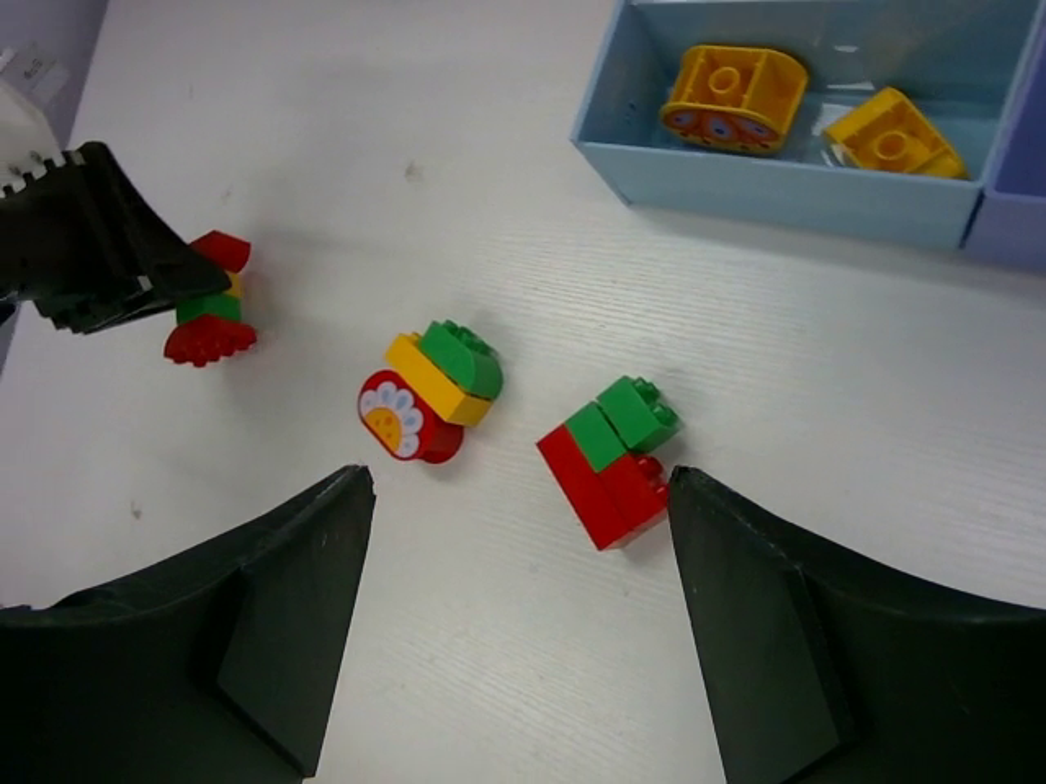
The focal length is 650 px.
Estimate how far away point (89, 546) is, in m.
0.544
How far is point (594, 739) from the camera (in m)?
0.322
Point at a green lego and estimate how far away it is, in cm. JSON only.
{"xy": [455, 350], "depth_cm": 36.2}
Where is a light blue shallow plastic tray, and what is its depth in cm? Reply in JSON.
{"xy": [953, 56], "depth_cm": 26.3}
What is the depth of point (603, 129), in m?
0.313
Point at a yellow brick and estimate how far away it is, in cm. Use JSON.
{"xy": [455, 407], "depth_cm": 35.6}
